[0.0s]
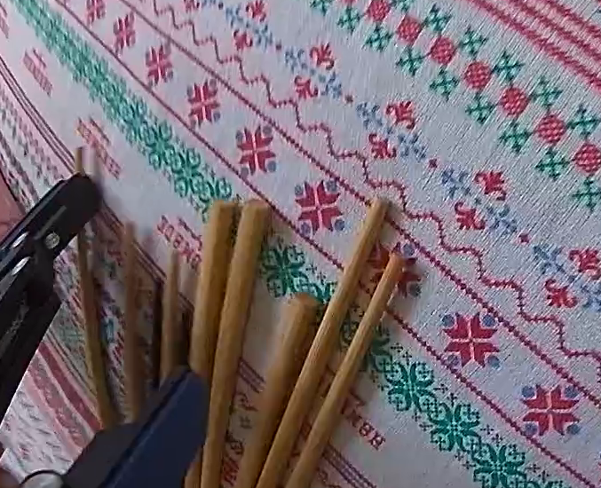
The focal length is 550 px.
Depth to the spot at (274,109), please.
16.5 centimeters
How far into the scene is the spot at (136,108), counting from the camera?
20.5 centimeters
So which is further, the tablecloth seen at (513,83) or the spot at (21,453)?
the spot at (21,453)
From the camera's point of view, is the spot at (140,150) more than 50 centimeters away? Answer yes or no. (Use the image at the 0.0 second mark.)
no
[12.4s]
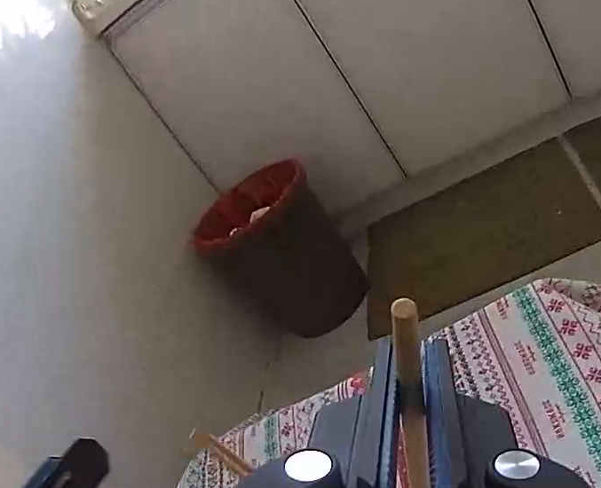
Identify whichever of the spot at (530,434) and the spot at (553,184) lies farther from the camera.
the spot at (553,184)
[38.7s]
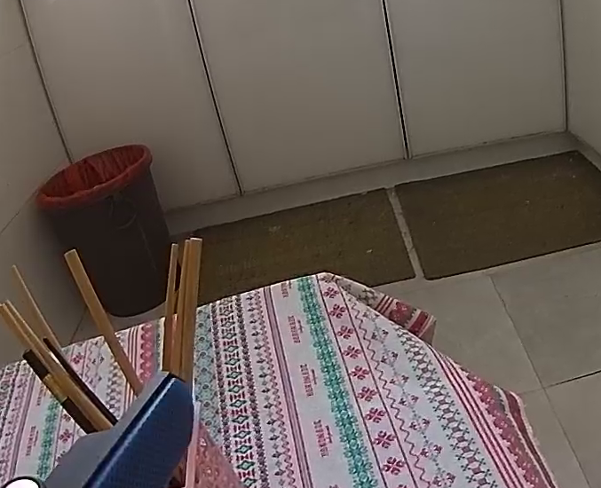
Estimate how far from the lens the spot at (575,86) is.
109.9 centimeters
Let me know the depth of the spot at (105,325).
34.4 centimeters
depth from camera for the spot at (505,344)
81.8 centimeters
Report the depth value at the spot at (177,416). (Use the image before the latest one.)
88.6 centimeters
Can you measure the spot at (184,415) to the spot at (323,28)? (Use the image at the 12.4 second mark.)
76.7 centimeters
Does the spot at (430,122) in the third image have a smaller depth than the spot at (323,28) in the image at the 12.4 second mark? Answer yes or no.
no
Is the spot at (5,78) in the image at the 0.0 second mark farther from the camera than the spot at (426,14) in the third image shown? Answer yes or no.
no
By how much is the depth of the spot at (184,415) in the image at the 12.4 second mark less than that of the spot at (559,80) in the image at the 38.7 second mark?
24.9 centimeters
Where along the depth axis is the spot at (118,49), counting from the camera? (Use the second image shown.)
110.9 centimeters
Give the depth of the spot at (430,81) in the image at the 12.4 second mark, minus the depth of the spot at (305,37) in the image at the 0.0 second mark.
91.5 centimeters
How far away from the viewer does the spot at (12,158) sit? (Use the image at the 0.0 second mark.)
28.0 centimeters
